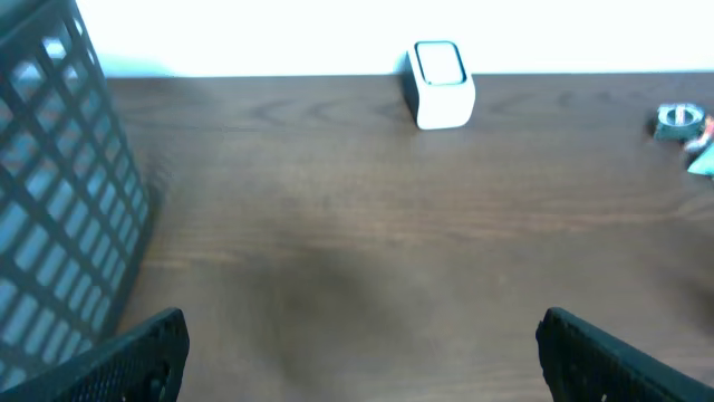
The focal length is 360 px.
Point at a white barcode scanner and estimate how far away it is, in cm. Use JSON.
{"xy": [437, 82], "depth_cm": 53.3}
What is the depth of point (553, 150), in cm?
56.4
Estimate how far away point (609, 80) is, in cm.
69.5
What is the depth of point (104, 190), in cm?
30.4
